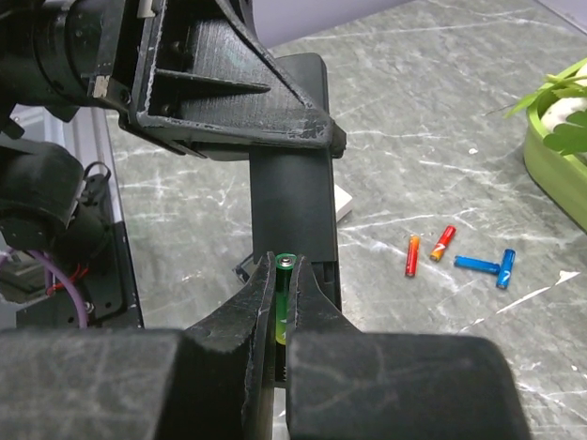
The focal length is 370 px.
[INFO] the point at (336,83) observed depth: 543 mm.
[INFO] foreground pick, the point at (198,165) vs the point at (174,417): The point at (174,417).
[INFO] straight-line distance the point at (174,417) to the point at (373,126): 493 mm.
